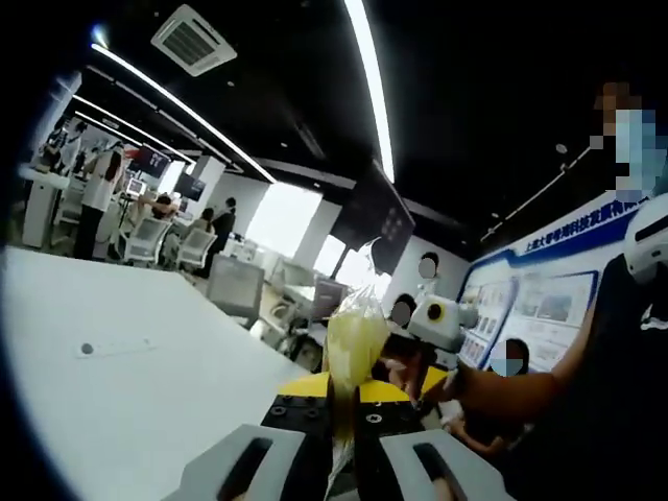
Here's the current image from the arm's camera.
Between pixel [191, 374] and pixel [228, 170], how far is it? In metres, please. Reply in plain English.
roughly 6.04 metres
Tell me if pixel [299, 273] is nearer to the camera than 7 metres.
Yes
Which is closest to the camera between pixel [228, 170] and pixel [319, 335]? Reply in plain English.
I'd say pixel [319, 335].
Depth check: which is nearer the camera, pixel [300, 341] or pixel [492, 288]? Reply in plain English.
Pixel [300, 341] is the nearer one.
